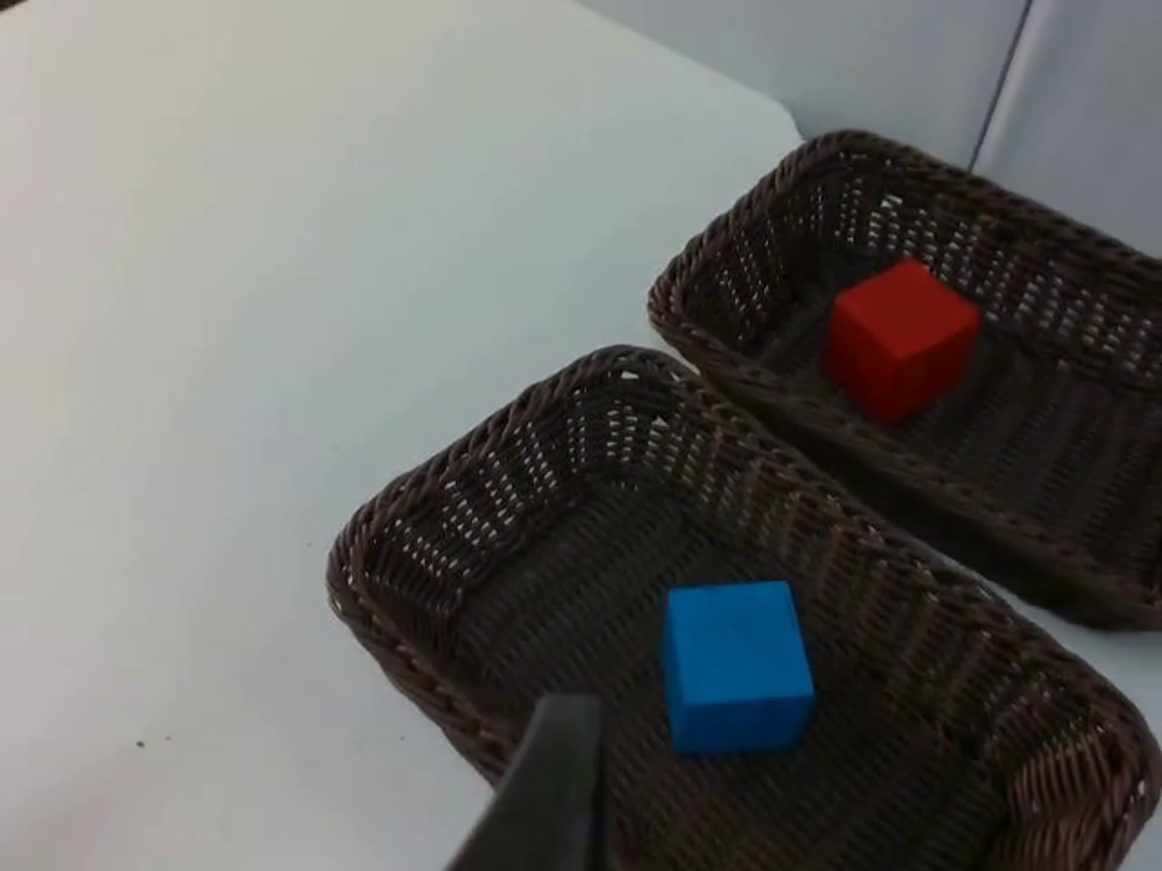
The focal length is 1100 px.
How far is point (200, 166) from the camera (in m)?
0.700
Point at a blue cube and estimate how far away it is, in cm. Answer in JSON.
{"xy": [734, 665], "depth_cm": 41.8}
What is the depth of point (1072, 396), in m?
0.561
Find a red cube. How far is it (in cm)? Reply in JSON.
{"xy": [899, 340], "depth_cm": 51.2}
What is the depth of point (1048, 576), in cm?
45.6
